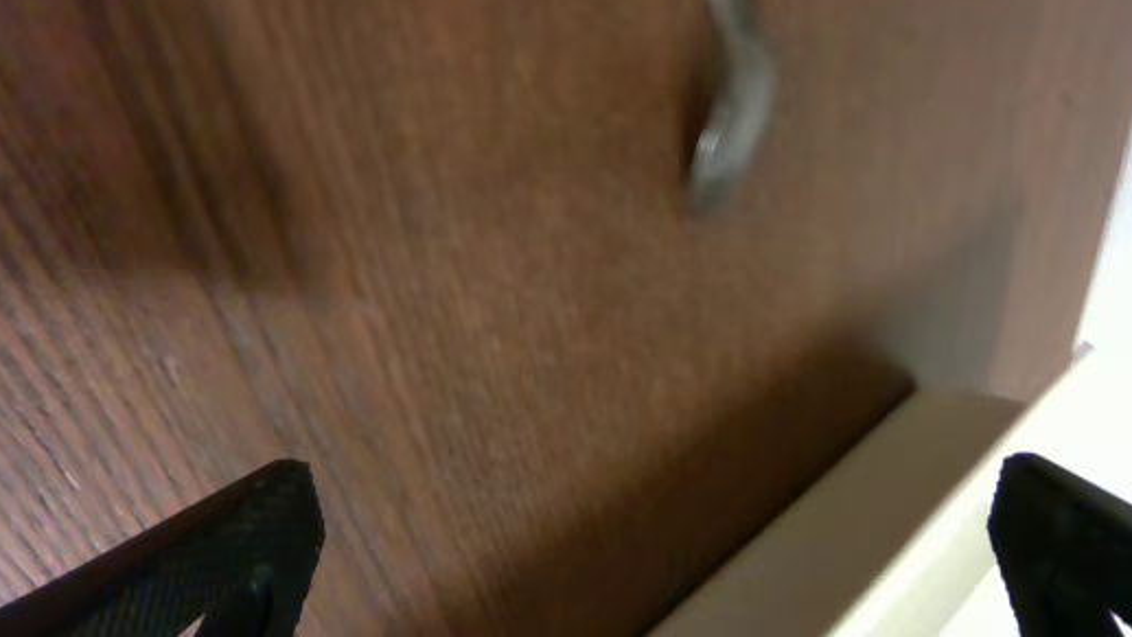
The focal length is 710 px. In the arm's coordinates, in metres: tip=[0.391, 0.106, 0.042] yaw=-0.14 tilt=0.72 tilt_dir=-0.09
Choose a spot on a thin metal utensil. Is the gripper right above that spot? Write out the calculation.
Thin metal utensil: pixel (738, 119)
Where the gripper would land: (459, 328)
Offset right in the image: about 0.059 m
Offset up in the image: about 0.034 m
Image right, in the arm's axes = (cos(yaw), sin(yaw)) = (cos(-0.14), sin(-0.14)) = (0.990, -0.140)
Image up, in the arm's axes = (-sin(yaw), cos(yaw)) = (0.140, 0.990)
Move = offset right * image right + offset up * image up = 0.059 * (0.990, -0.140) + 0.034 * (0.140, 0.990) = (0.063, 0.025) m
Target = tip + move = (0.391, 0.106) + (0.063, 0.025) = (0.454, 0.131) m
Distance to move = sqrt(0.063^2 + 0.025^2) = 0.068 m
Lined up (within 0.02 m)? 0.068 >= 0.02, so no
